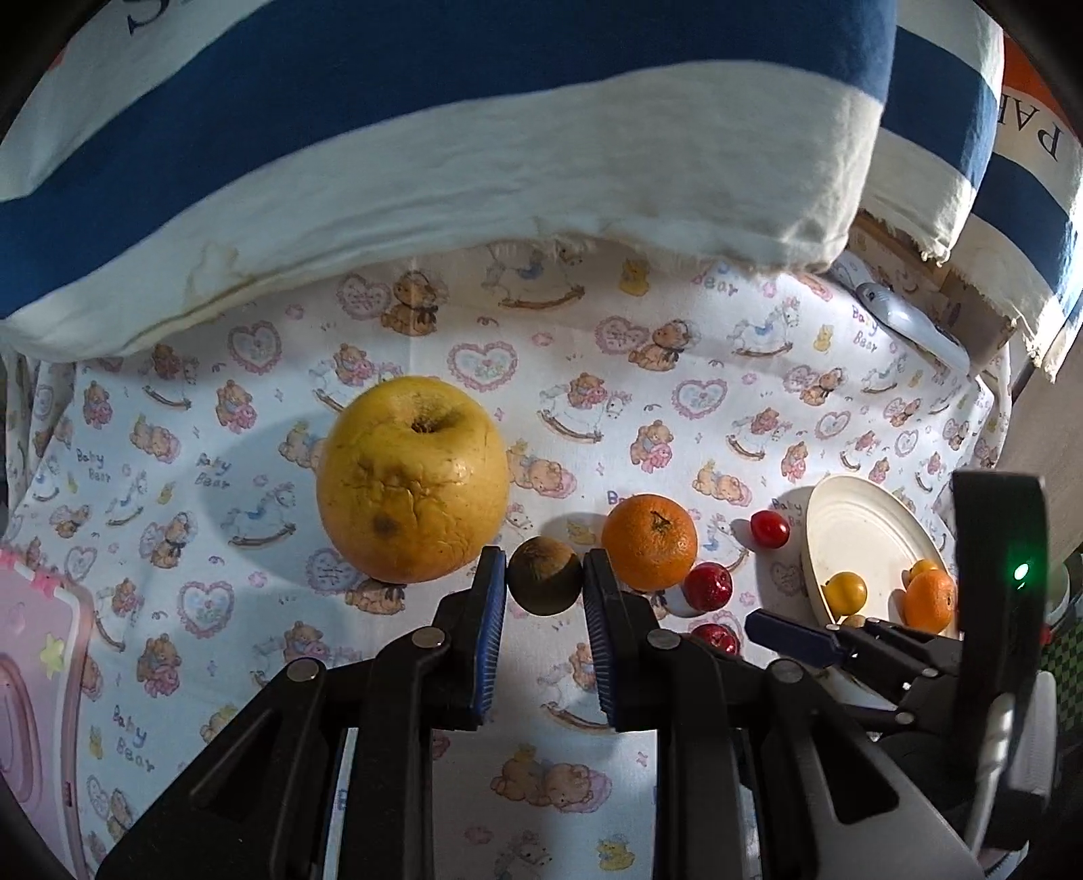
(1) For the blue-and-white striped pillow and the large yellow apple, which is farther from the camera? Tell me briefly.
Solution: Farther: the large yellow apple
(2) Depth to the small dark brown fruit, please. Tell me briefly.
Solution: Estimated at 4.5 inches.
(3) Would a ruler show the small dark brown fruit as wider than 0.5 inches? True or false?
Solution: true
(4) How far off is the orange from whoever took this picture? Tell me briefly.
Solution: 7.4 inches from the camera.
